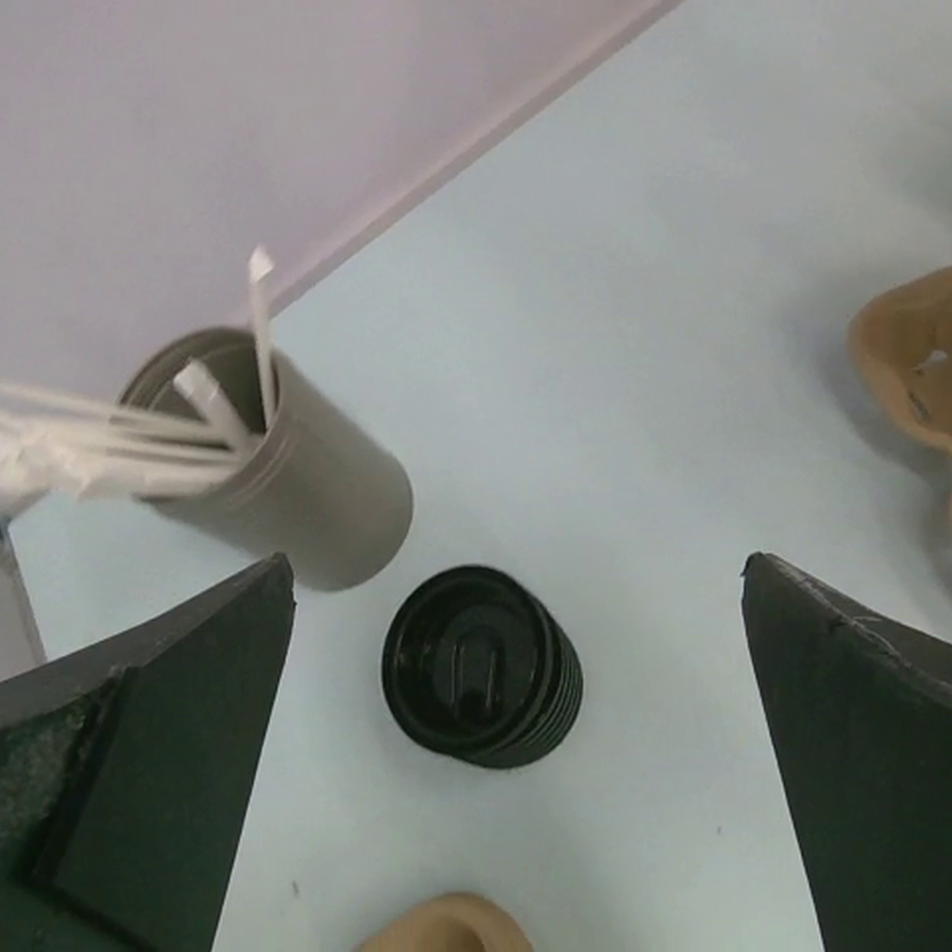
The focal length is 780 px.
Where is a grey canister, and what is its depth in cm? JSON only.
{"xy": [320, 494], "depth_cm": 42.2}
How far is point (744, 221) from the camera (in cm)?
52.1
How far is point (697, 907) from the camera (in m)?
0.374
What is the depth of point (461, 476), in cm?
50.8
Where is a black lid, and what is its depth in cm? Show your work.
Position in the image: (482, 675)
Edge pixels: (414, 739), (544, 609)
Span in pixels = √((544 - 414)² + (739 - 609)²) = 184 px
True span ≈ 8.6 cm
Depth = focal length · true span / span in pixels = 780 · 8.6 / 184 = 36.5 cm
